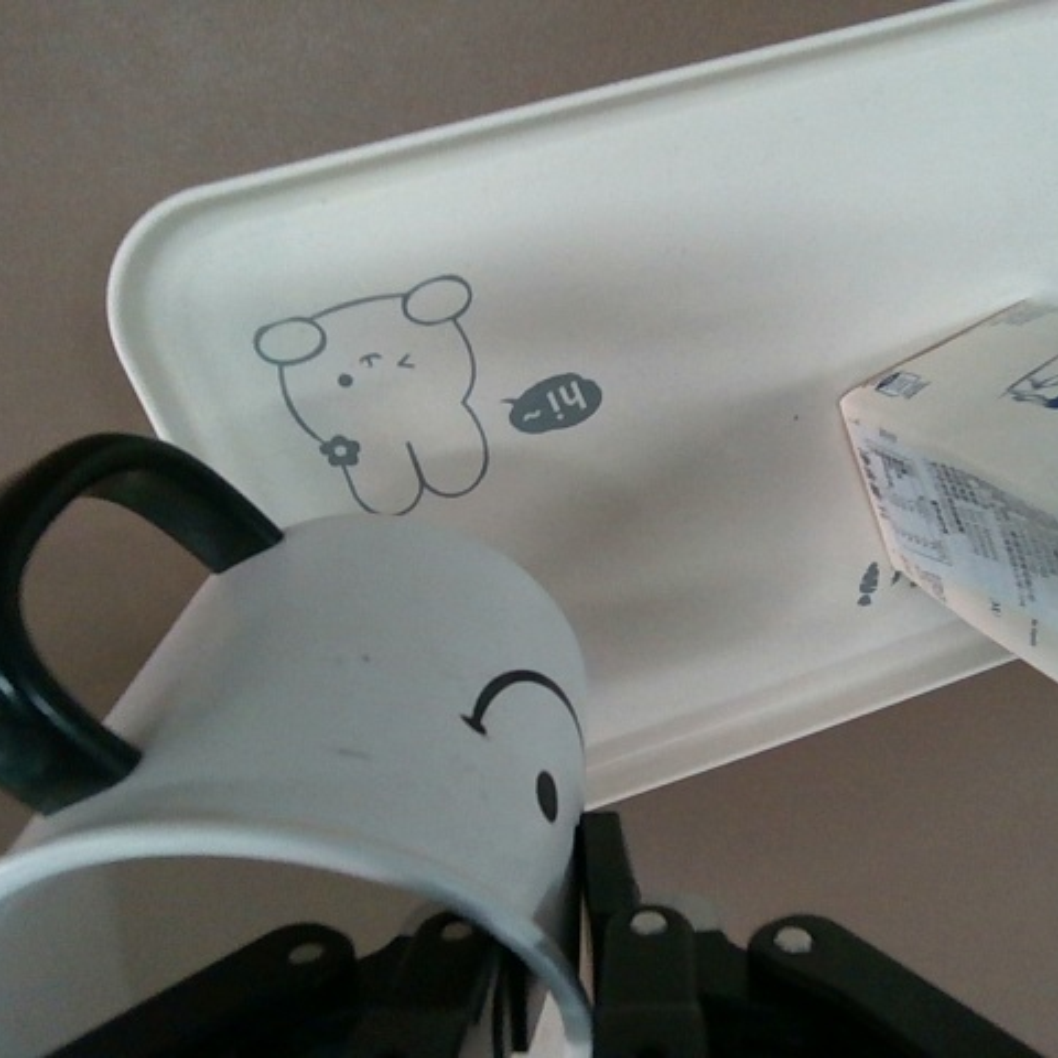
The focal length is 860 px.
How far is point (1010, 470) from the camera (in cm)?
20.1
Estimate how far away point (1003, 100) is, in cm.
24.8
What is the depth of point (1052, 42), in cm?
24.5
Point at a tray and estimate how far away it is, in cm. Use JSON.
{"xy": [754, 331], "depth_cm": 25.9}
